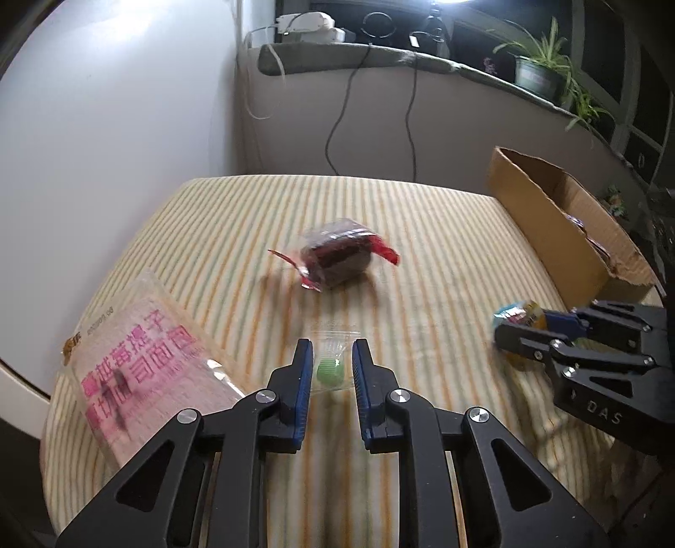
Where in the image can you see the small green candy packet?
[330,368]

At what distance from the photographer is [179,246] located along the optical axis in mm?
199

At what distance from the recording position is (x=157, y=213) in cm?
23.7

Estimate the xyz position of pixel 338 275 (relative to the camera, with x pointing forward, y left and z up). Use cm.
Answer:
(17.1, -0.3, 0.3)

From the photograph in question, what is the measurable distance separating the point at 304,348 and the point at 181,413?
60mm

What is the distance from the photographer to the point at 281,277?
7.14 inches

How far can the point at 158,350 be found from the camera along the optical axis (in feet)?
0.31

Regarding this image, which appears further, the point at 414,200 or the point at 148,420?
the point at 414,200

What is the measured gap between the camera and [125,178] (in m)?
0.20

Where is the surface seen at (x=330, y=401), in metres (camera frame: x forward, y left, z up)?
(0.124, 0.001, -0.063)

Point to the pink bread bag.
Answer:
[139, 363]

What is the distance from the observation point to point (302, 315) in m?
0.16

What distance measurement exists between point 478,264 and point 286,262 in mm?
162

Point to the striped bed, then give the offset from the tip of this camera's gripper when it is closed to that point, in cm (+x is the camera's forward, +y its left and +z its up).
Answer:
[422,236], offset (9.0, -8.0, 7.4)

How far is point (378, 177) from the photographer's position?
0.59 meters

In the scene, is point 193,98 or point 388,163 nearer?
point 193,98

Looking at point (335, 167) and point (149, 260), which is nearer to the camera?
point (149, 260)

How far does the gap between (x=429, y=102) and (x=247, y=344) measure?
0.59m

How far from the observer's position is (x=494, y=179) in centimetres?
28.9

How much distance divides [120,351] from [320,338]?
11.2 centimetres
